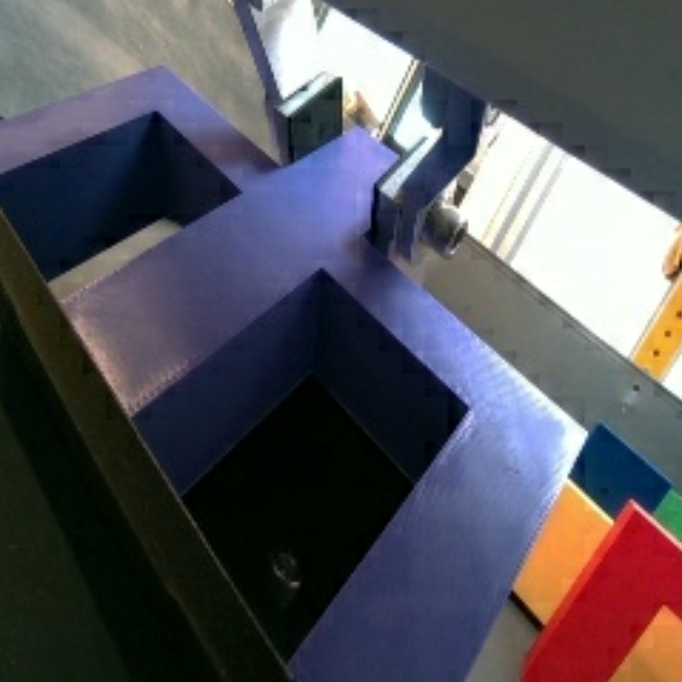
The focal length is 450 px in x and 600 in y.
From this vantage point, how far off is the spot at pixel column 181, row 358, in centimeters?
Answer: 8.9
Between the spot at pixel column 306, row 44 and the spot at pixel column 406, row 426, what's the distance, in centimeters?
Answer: 8.7
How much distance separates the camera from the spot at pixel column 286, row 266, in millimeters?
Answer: 107
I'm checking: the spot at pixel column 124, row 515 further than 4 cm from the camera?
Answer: yes
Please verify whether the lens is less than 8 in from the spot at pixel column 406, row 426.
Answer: yes
